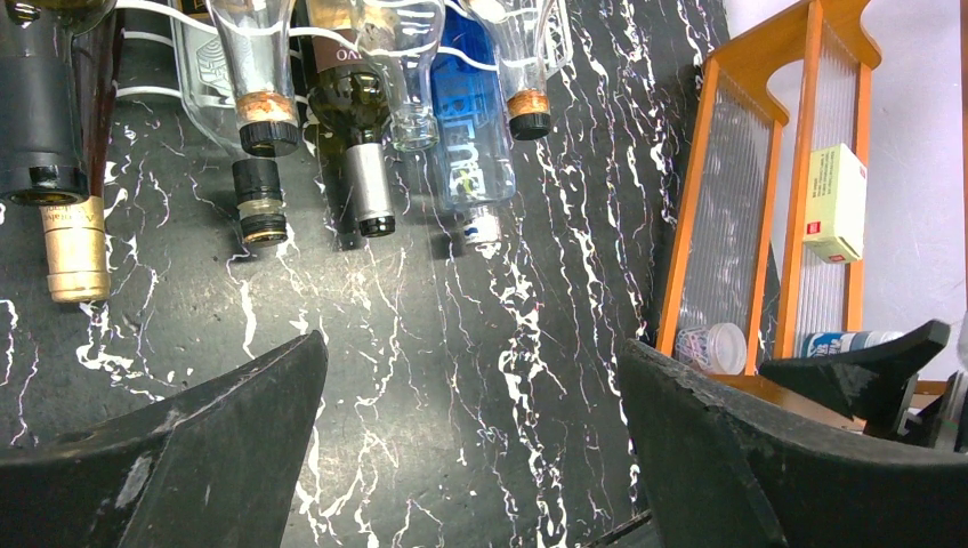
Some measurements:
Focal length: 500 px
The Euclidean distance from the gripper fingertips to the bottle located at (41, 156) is 0.189m.
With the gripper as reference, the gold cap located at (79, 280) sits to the left.
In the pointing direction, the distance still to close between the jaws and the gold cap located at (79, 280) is 0.099m.
